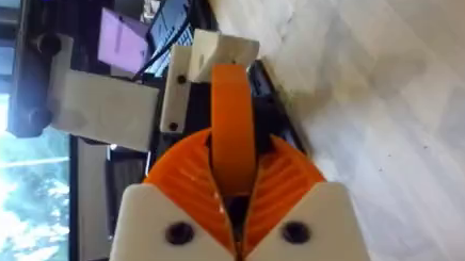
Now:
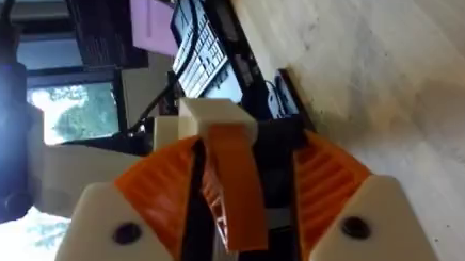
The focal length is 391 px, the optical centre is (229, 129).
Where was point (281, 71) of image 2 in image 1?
[256, 62]
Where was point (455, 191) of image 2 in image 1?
[398, 130]
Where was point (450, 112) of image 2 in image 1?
[397, 70]
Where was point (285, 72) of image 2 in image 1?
[260, 62]
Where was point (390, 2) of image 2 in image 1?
out of view
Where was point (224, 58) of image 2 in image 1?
hidden
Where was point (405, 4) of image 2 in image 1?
out of view
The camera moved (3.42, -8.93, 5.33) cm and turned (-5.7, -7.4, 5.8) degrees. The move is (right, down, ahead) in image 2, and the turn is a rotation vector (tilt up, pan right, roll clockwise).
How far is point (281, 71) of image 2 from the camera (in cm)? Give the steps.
In image 1: (256, 62)
Lens distortion: small
With the camera's turn undone = (256, 62) rotated by (5.7, 7.4, -5.8) degrees = (299, 15)
Disparity in y = 15 - 71 = -56 px
Pixels from centre = 15 - 129 = -114 px
Depth = (focal length * move down - pixels from centre * move ahead) / disparity = (391 * (-8.93) - (-114) * 5.33) / (-56) = (-3491.63 - (-607.62)) / (-56) = -2884.01 / (-56) = 51.5 cm
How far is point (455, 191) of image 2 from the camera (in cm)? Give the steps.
In image 1: (398, 130)
Lens distortion: small
With the camera's turn undone = (398, 130) rotated by (5.7, 7.4, -5.8) degrees = (460, 69)
Disparity in y = 69 - 191 = -122 px
Pixels from centre = 69 - 129 = -60 px
Depth = (focal length * move down - pixels from centre * move ahead) / disparity = (391 * (-8.93) - (-60) * 5.33) / (-122) = (-3491.63 - (-319.8)) / (-122) = -3171.83 / (-122) = 26.0 cm
